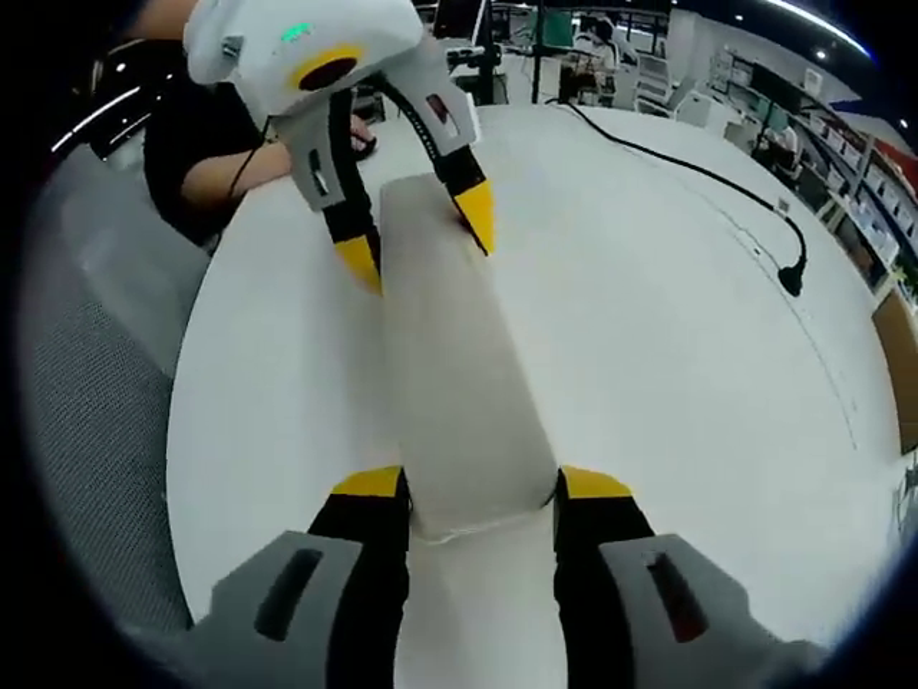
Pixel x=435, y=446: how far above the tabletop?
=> 3.8cm
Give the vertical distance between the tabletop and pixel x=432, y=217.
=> 4.1cm
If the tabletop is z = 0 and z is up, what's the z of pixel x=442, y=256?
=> 4.0cm
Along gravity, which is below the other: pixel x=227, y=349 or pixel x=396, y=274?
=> pixel x=227, y=349
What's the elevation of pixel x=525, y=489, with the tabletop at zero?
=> 3.7cm
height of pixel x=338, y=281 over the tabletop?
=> 0.0cm
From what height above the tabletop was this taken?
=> 14.6cm
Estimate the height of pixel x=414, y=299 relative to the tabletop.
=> 3.9cm
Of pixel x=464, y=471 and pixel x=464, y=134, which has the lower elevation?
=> pixel x=464, y=471
